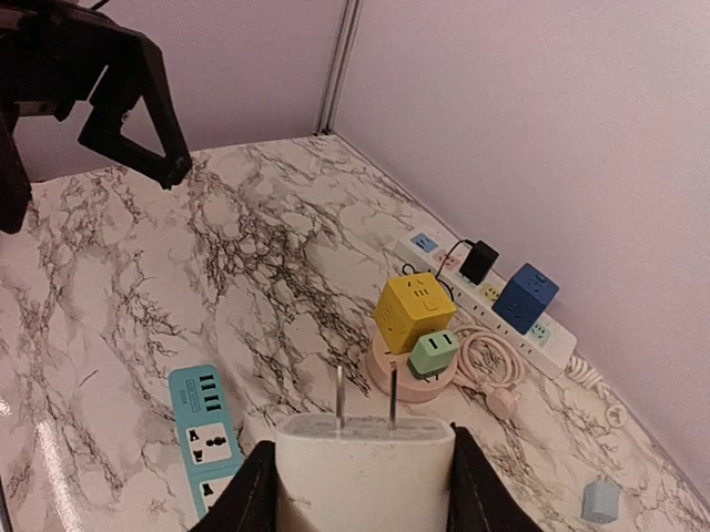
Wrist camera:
> Edge to edge, how wide is the yellow cube in cm? Leave out the unit.
8.0
> Identify whichever of the teal socket block seen at (433, 355) and the smaller adapter seen at (482, 257) lies farther from the camera.
smaller adapter
> Estimate the distance between the camera and the yellow cube. In cm, please. Leave out the unit.
37.3
